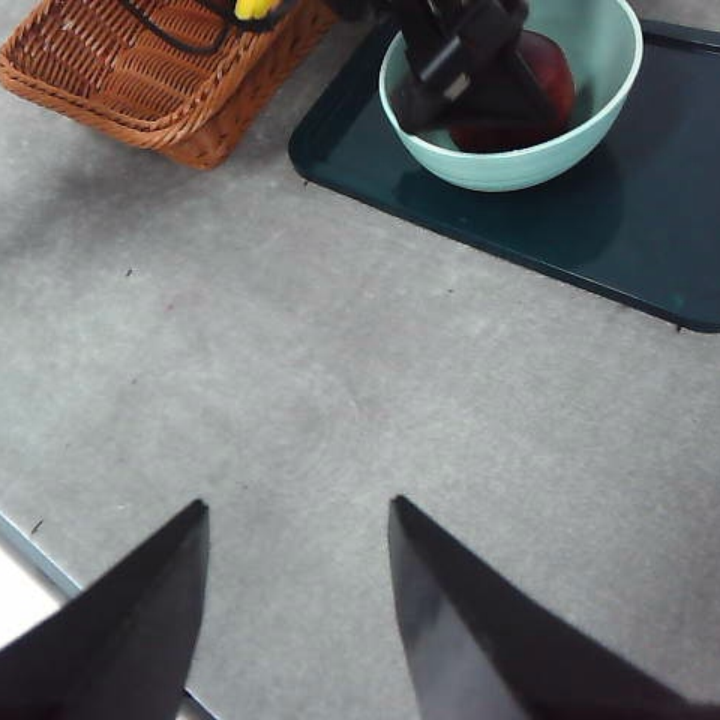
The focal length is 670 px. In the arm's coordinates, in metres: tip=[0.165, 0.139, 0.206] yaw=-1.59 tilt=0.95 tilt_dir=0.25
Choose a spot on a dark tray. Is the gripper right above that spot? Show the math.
Dark tray: at (651, 225)
Where the gripper would land: (452, 649)
Gap right in the picture ≈ 0.114 m
Gap up in the picture ≈ 0.180 m
Picture right, in the arm's axes = (cos(yaw), sin(yaw)) = (cos(-1.59), sin(-1.59)) = (-0.019, -1.000)
Picture up, in the arm's axes = (-sin(yaw), cos(yaw)) = (1.000, -0.019)
Move = gap right × picture right + gap up × picture up = 0.114 × (-0.019, -1.000) + 0.180 × (1.000, -0.019) = (0.178, -0.117) m
New position = tip + move = (0.165, 0.139) + (0.178, -0.117) = (0.343, 0.022) m
Distance to move = √(0.178² + (-0.117)²) = 0.213 m
Lined up (within 0.02 m)? 0.213 ≥ 0.02, so no
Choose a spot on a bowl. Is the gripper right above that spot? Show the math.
Bowl: at (599, 33)
Where the gripper would land: (452, 649)
Gap right in the picture ≈ 0.106 m
Gap up in the picture ≈ 0.263 m
Picture right, in the arm's axes = (cos(yaw), sin(yaw)) = (cos(-1.59), sin(-1.59)) = (-0.019, -1.000)
Picture up, in the arm's axes = (-sin(yaw), cos(yaw)) = (1.000, -0.019)
Move = gap right × picture right + gap up × picture up = 0.106 × (-0.019, -1.000) + 0.263 × (1.000, -0.019) = (0.261, -0.111) m
New position = tip + move = (0.165, 0.139) + (0.261, -0.111) = (0.426, 0.028) m
Distance to move = √(0.261² + (-0.111)²) = 0.284 m
Lined up (within 0.02 m)? 0.284 ≥ 0.02, so no
